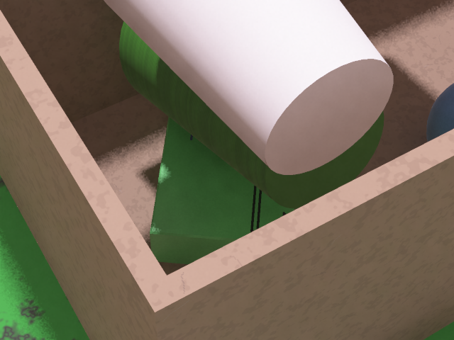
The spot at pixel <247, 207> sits 38.9 cm from the camera.
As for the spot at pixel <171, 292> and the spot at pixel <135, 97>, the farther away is the spot at pixel <135, 97>.
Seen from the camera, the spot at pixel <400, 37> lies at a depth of 49.1 cm.
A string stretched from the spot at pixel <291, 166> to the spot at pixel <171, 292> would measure 8.5 cm.
